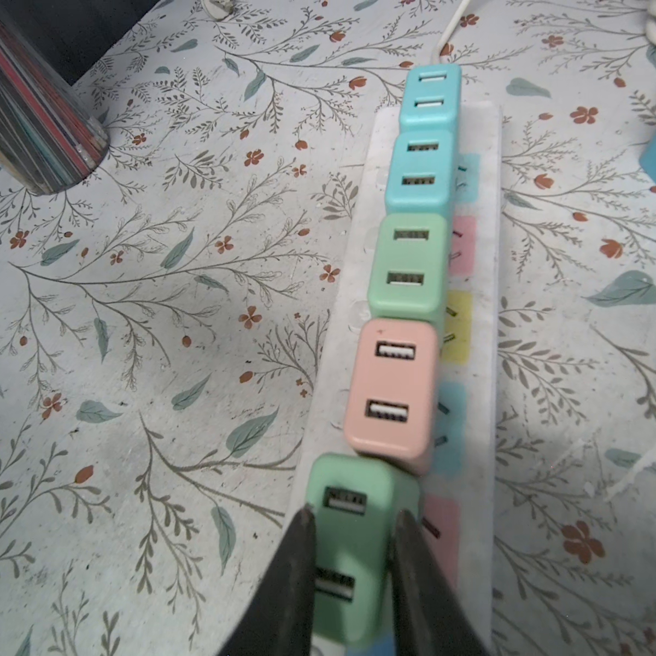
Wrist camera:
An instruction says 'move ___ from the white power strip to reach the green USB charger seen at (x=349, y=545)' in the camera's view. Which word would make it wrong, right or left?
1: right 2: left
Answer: 1
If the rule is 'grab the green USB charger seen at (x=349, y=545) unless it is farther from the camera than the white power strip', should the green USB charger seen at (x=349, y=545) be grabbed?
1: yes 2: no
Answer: 1
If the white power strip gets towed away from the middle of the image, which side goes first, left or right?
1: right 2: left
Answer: 1
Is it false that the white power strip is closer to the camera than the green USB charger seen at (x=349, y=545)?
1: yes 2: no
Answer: 1
